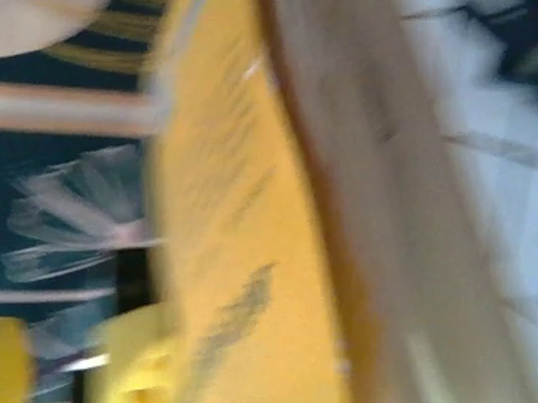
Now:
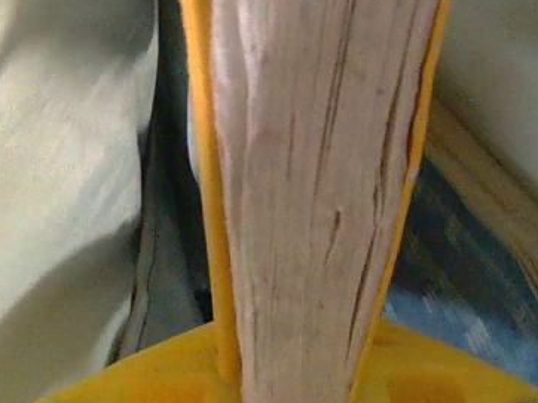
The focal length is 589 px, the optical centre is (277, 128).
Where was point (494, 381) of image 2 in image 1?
on the gripper
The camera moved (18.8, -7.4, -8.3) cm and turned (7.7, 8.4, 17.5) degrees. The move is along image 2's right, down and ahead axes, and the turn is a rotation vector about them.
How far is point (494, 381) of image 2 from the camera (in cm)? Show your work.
Same point in image 1: it moves with the camera, so can't triangulate
Estimated depth ~ 6.7 cm
